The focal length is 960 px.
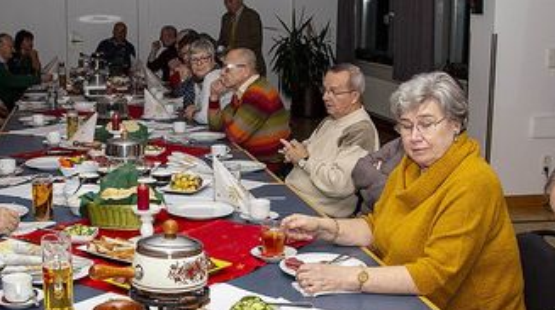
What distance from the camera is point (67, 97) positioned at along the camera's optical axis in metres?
8.09

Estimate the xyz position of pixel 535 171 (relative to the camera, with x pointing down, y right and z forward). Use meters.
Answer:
(0.13, 1.94, 7.37)

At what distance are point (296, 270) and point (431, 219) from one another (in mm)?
451

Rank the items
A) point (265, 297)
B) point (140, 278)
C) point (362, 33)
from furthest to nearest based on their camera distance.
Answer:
point (362, 33) > point (265, 297) > point (140, 278)

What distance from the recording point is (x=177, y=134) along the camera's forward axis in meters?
5.91

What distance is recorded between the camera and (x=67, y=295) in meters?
2.31

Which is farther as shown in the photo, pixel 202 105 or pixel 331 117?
pixel 202 105

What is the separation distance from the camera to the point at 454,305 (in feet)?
9.41

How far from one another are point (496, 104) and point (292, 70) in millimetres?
5832

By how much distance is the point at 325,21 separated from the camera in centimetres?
1332

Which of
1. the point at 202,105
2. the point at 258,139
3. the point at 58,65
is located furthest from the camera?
the point at 58,65

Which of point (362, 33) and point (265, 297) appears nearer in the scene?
point (265, 297)

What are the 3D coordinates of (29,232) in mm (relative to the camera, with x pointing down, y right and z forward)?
(269, -856, 3249)

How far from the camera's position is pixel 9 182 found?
4.15m

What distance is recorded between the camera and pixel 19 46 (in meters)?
11.4

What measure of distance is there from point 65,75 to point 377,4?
4987mm

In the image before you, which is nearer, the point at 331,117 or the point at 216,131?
the point at 331,117

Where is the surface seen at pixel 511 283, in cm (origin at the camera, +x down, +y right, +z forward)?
(38, 69, 287)

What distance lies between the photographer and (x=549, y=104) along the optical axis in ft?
24.0

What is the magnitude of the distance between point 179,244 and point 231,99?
402 centimetres

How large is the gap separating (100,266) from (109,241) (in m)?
0.27

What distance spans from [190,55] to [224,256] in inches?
161

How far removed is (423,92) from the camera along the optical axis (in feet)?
9.72
